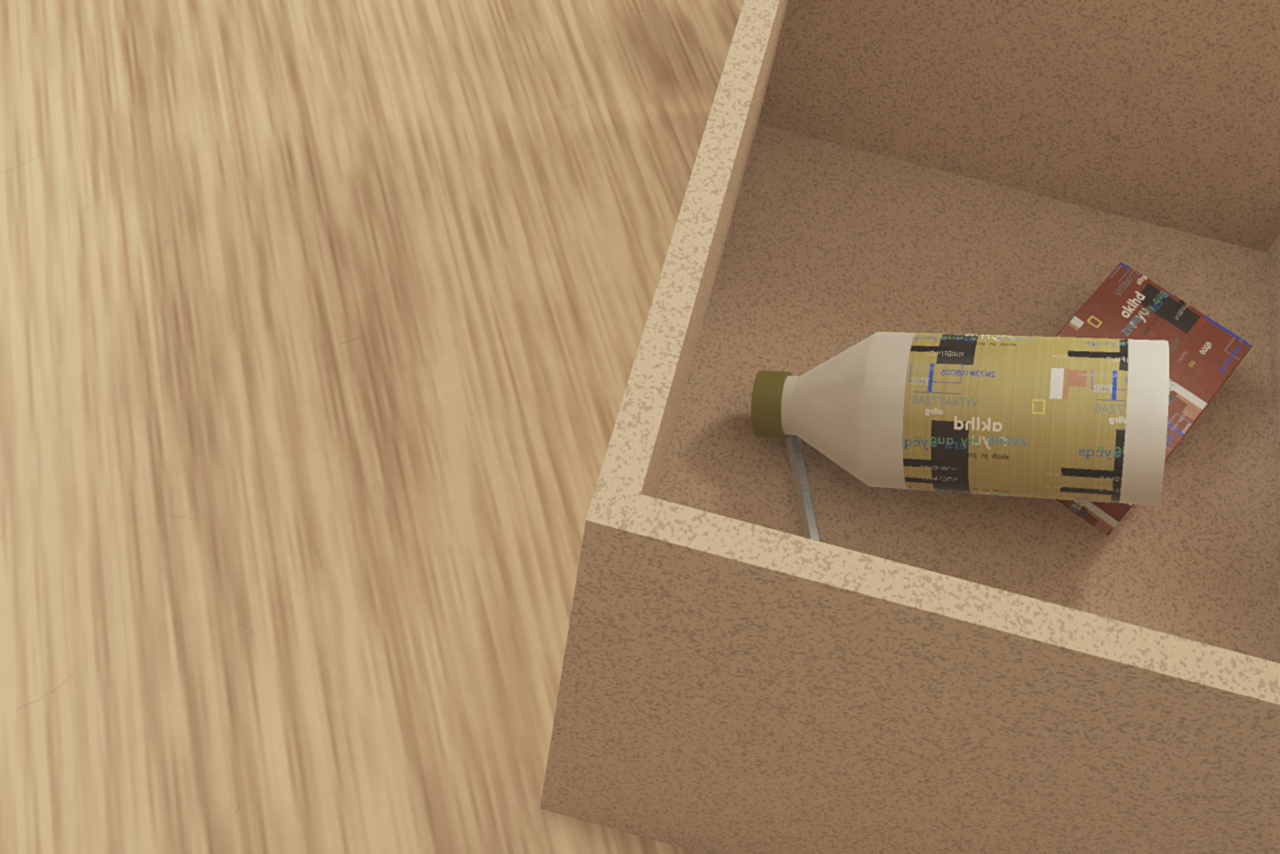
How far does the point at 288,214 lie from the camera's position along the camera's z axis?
0.663m

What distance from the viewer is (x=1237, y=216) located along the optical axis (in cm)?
70.5

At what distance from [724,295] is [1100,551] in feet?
0.690

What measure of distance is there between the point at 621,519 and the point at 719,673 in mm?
74

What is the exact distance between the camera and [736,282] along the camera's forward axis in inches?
26.27

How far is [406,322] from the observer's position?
0.635m

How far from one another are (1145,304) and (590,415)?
27.3 cm

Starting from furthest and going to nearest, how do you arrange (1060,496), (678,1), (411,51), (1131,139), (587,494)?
(678,1), (411,51), (1131,139), (587,494), (1060,496)

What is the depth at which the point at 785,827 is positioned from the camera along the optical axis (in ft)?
1.543

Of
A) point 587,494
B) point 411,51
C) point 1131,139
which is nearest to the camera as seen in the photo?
point 587,494

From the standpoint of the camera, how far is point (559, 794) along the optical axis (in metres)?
0.497

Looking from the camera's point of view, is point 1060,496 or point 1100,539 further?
point 1100,539

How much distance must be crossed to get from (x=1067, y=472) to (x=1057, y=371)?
4.0 centimetres

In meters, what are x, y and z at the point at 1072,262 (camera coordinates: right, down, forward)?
(0.223, -0.085, 0.700)

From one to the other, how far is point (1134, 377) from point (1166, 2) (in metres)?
0.199

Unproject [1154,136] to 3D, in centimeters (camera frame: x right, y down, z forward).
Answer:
(25.6, -14.5, 67.7)

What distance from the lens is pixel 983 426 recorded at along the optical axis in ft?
1.785

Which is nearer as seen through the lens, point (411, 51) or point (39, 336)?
point (39, 336)

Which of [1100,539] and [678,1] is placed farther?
[678,1]

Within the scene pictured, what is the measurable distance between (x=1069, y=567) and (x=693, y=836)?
0.704ft

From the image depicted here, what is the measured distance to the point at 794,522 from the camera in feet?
1.950

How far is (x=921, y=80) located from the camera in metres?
0.683

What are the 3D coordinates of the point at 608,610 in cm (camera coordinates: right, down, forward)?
(-0.9, 5.0, 37.0)
